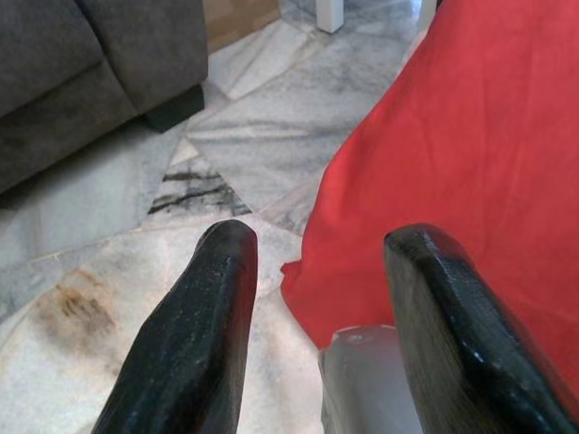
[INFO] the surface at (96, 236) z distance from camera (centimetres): 73
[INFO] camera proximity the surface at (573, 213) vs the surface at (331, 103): surface at (573, 213)
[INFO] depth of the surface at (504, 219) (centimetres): 29
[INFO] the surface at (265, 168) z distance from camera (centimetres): 77
